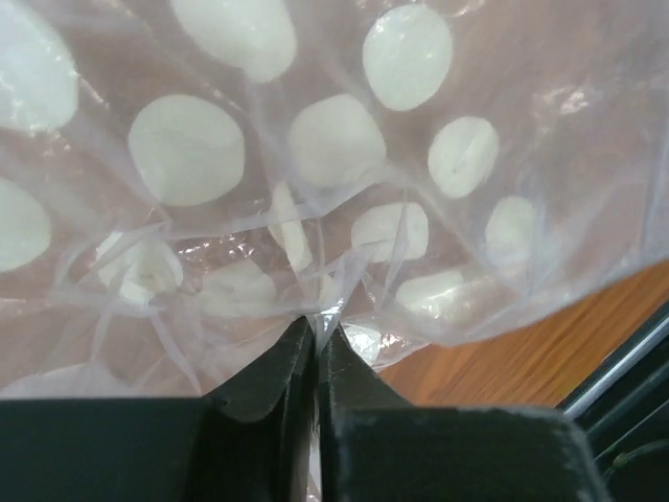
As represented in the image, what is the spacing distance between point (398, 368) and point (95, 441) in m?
0.20

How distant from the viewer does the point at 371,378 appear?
0.09m

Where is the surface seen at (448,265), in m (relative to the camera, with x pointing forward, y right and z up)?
(0.180, 0.048, -0.005)

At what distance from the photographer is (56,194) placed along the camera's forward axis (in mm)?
147

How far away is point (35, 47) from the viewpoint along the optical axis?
0.407 feet

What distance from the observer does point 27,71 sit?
12.7 centimetres

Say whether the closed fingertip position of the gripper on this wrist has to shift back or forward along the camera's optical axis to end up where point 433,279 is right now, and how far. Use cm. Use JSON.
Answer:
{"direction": "forward", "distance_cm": 3.4}

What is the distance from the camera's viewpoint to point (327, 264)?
0.554ft

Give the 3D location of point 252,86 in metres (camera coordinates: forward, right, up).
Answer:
(0.135, -0.030, 0.056)

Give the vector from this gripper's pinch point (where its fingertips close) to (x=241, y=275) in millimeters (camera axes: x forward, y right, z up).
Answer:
(17, -32, 16)

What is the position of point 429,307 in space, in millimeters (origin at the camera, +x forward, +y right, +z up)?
(190, 41, -25)

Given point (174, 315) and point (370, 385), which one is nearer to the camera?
point (370, 385)

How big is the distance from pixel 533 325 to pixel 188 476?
0.22 m

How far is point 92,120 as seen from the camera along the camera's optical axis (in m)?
0.14

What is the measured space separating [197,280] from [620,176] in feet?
0.60

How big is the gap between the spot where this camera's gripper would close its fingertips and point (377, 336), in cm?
4.5

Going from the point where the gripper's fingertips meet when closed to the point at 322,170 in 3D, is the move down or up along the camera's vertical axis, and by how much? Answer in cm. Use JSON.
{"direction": "up", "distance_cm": 5.6}

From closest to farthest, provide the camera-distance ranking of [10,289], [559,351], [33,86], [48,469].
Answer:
[48,469] < [33,86] < [10,289] < [559,351]

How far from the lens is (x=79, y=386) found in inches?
6.65

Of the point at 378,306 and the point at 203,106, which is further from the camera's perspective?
the point at 378,306

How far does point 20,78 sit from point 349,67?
0.344ft

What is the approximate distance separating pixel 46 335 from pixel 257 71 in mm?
137

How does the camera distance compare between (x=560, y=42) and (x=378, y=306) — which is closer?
(x=560, y=42)

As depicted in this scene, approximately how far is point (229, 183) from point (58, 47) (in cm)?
6.5

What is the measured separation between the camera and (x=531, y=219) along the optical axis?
17.7 cm

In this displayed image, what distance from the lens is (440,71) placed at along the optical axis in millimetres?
140

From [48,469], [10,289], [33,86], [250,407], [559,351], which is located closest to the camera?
[48,469]
